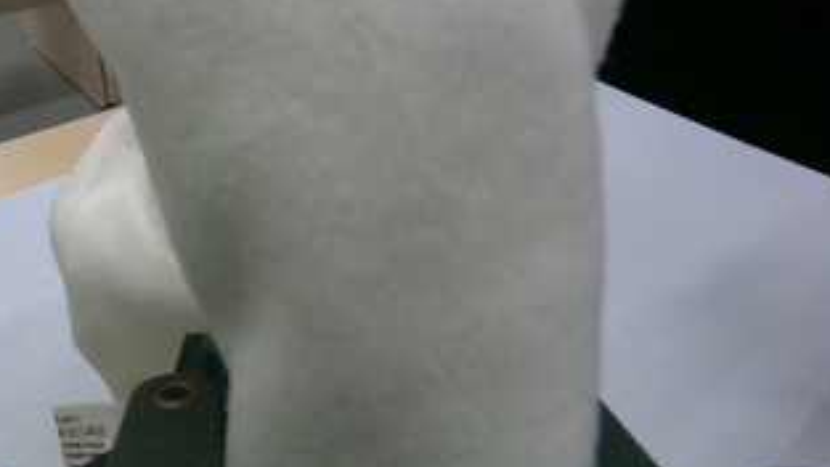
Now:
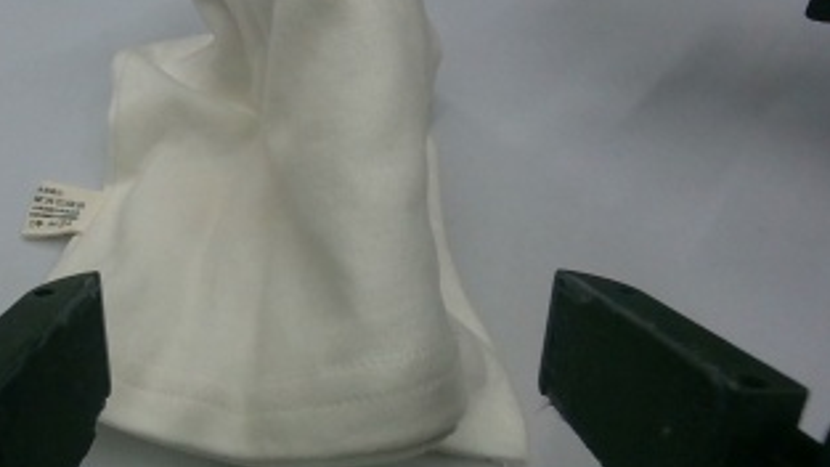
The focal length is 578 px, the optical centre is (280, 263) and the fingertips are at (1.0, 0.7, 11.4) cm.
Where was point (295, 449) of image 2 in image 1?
out of view
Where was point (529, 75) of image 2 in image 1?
[678, 385]
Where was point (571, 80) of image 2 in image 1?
[724, 394]
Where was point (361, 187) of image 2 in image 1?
out of view
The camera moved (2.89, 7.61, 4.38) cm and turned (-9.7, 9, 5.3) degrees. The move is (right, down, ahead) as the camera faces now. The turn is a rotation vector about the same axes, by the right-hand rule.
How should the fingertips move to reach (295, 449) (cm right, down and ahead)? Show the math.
Same point in image 1: out of view, so can't triangulate
Estimated depth ≈ 11.9 cm
Right of the camera = (x - centre x) * depth / focal length = (295 - 280) * 11.9 / 578 = 0.3 cm
Down from the camera = (y - centre y) * depth / focal length = (449 - 263) * 11.9 / 578 = 3.8 cm
Offset = (right, down, depth) - fingertips = (0.3, 3.8, 11.9) - (1.0, 0.7, 11.4) = (-0.7, 3.1, 0.5) cm
If I closed now, would that point be between the fingertips? no
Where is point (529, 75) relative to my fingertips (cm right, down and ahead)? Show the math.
Same point in image 1: (678, 385)
Lens distortion: small
With the camera's turn undone = (678, 385) rotated by (9.7, -9, -5.3) degrees = (556, 250)
Parallax in y = 250 - 75 = 175 px
Pixels from centre = 250 - 263 = -13 px
Depth = (focal length * move down - pixels from centre * move ahead) / parallax = (578 * 7.61 - (-13) * 4.38) / 175 = (4398.58 - (-56.94)) / 175 = 4455.52 / 175 = 25.5 cm
Right of the camera ≈ 11.1 cm
Down from the camera ≈ -8.4 cm
Offset = (right, down, depth) - fingertips = (11.1, -8.4, 25.5) - (1.0, 0.7, 11.4) = (10.1, -9.1, 14.1) cm
If I closed now, would that point be between the fingertips? no
